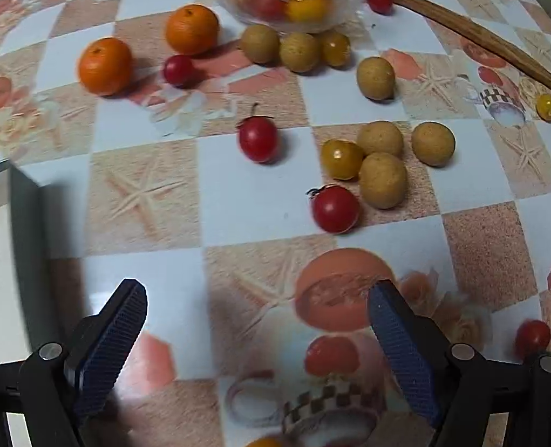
### Of the two, the surface at (374,85) and the surface at (161,269), which one is farther back?
surface at (374,85)

### Please determine whether the surface at (521,167) is closer to the camera than the surface at (289,366).
nope

### In this image, which is closer: the surface at (387,332) or the surface at (406,55)?
surface at (387,332)

### What's the spatial distance between the surface at (406,55) and the surface at (161,269) (cm)? Leave out the unit.
22.1

### Give me the depth of the surface at (454,89). (in cm) Leave out the unit.
20.5

